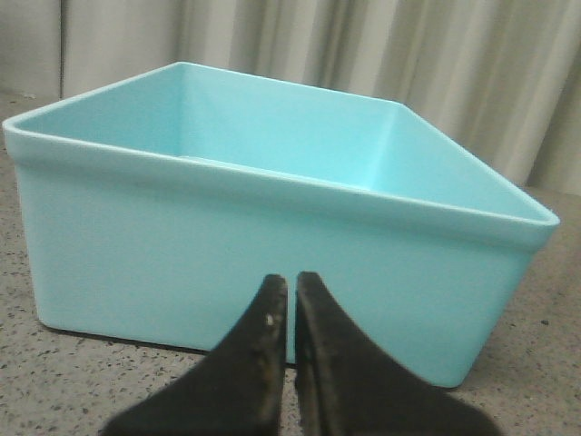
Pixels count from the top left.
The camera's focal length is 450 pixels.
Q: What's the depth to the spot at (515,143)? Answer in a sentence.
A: I'd say 66.6 centimeters.
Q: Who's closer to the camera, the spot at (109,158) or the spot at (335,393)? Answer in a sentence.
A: The spot at (335,393) sits closer.
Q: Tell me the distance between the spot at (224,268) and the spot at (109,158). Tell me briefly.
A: Estimated: 6.7 centimeters.
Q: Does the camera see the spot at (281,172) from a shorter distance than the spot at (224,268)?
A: no
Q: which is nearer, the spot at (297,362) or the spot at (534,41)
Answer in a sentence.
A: The spot at (297,362) is in front.
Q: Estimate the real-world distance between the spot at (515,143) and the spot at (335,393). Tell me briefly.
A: Just about 69.6 centimeters.
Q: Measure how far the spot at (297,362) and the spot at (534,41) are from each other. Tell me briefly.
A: Close to 67.2 centimeters.
